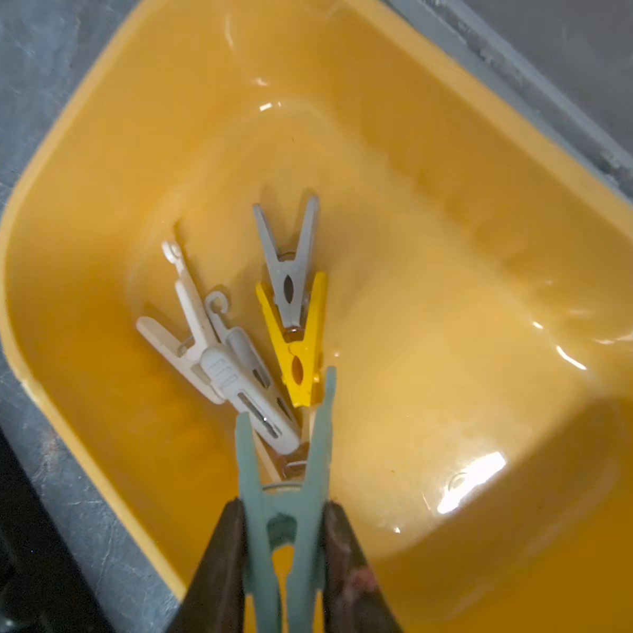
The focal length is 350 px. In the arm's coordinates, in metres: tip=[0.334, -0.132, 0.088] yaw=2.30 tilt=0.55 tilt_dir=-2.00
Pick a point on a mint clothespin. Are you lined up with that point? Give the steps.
Mint clothespin: pixel (313, 501)
Spot straight below the gripper: (292, 519)
Error right in the picture ≈ 0.006 m
Error up in the picture ≈ 0.005 m
Picture right, in the arm's axes = (cos(yaw), sin(yaw)) = (cos(2.30), sin(2.30)) = (-0.666, 0.746)
Picture up, in the arm's axes = (-sin(yaw), cos(yaw)) = (-0.746, -0.666)
Move = error right · picture right + error up · picture up = 0.006 · (-0.666, 0.746) + 0.005 · (-0.746, -0.666) = (-0.008, 0.001) m
Target = tip + move = (0.334, -0.132) + (-0.008, 0.001) = (0.326, -0.131) m
Distance to move = √((-0.008)² + 0.001²) = 0.008 m
Lined up (within 0.02 m)? 0.008 < 0.02, so yes
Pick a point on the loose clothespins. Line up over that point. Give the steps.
Loose clothespins: pixel (291, 328)
Spot straight below the gripper: (292, 519)
Error right in the picture ≈ -0.015 m
Error up in the picture ≈ 0.049 m
Picture right, in the arm's axes = (cos(yaw), sin(yaw)) = (cos(2.30), sin(2.30)) = (-0.666, 0.746)
Picture up, in the arm's axes = (-sin(yaw), cos(yaw)) = (-0.746, -0.666)
Move = error right · picture right + error up · picture up = -0.015 · (-0.666, 0.746) + 0.049 · (-0.746, -0.666) = (-0.027, -0.044) m
Target = tip + move = (0.334, -0.132) + (-0.027, -0.044) = (0.307, -0.176) m
Distance to move = √((-0.027)² + (-0.044)²) = 0.052 m
Already lined up (within 0.02 m)? 0.052 ≥ 0.02, so no
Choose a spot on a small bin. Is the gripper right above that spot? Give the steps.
Small bin: pixel (37, 230)
Spot straight below the gripper: (292, 519)
Error right in the picture ≈ -0.109 m
Error up in the picture ≈ 0.084 m
Picture right, in the arm's axes = (cos(yaw), sin(yaw)) = (cos(2.30), sin(2.30)) = (-0.666, 0.746)
Picture up, in the arm's axes = (-sin(yaw), cos(yaw)) = (-0.746, -0.666)
Move = error right · picture right + error up · picture up = -0.109 · (-0.666, 0.746) + 0.084 · (-0.746, -0.666) = (0.010, -0.137) m
Target = tip + move = (0.334, -0.132) + (0.010, -0.137) = (0.344, -0.269) m
Distance to move = √(0.010² + (-0.137)²) = 0.137 m
Lined up (within 0.02 m)? 0.137 ≥ 0.02, so no
